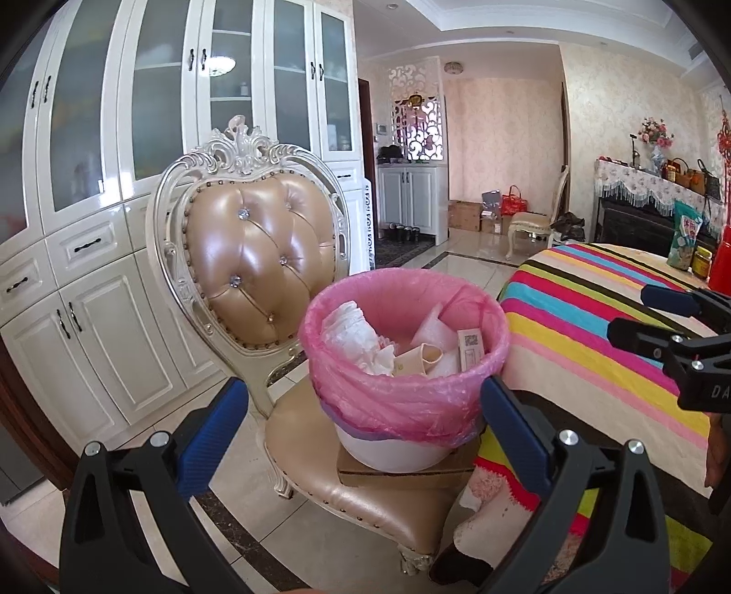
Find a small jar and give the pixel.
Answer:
(704,270)

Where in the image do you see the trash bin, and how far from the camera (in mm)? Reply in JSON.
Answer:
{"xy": [407, 366], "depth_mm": 330}

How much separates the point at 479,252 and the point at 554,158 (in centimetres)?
191.0

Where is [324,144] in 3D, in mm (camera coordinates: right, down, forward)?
(-247, -959, 1537)

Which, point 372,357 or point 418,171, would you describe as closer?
point 372,357

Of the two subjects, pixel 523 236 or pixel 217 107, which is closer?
pixel 217 107

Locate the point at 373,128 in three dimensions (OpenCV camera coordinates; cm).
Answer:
(10.8, -212.0, 302.3)

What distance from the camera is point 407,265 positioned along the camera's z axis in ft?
8.92

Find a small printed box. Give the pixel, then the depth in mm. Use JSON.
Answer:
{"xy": [471, 347], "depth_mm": 335}

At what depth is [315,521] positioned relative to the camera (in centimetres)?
70.9

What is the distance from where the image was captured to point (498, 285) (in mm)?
2223

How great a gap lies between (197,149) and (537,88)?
4.32 meters

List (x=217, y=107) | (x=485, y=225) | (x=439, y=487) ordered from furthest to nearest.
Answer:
(x=485, y=225) → (x=217, y=107) → (x=439, y=487)

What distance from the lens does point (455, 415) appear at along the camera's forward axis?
0.802 feet

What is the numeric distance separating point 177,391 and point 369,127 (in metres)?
3.28

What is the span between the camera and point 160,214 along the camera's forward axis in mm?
363

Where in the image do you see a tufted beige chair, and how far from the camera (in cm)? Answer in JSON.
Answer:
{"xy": [261, 256], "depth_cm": 53.7}

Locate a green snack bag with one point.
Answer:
(683, 238)

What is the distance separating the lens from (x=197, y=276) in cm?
43.8

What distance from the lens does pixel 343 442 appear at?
0.36 m

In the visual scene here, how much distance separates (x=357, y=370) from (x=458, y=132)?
14.793 ft

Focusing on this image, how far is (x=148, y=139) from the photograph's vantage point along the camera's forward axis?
29.34 inches
